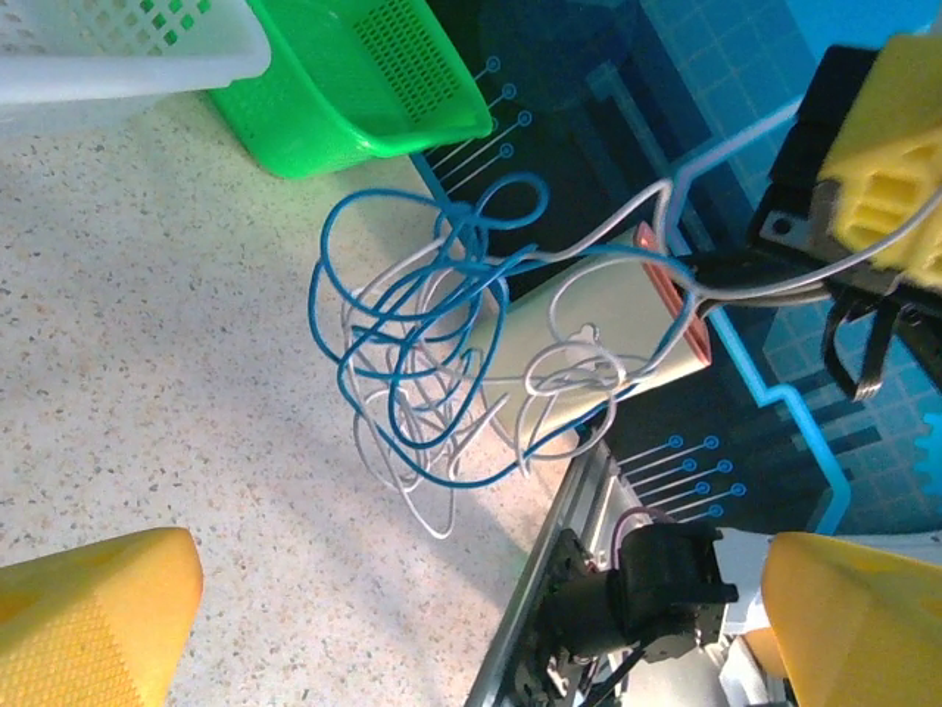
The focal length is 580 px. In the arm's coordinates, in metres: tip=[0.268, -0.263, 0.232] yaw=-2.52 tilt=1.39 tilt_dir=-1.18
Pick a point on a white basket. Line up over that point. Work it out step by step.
White basket: pixel (83, 62)
Where the gripper would land: below the picture
Gap right in the picture: about -0.112 m
Gap up in the picture: about 0.191 m
Picture right, in the arm's axes = (cos(yaw), sin(yaw)) = (cos(-2.52), sin(-2.52)) = (-0.813, -0.582)
Picture up, in the arm's axes = (-sin(yaw), cos(yaw)) = (0.582, -0.813)
Move = gap right * picture right + gap up * picture up = -0.112 * (-0.813, -0.582) + 0.191 * (0.582, -0.813) = (0.202, -0.090) m
Goal = tip + move = (0.268, -0.263) + (0.202, -0.090) = (0.470, -0.353) m
Length of the move = sqrt(0.202^2 + (-0.090)^2) = 0.221 m
Lined up already (within 0.02 m)? 0.221 >= 0.02, so no
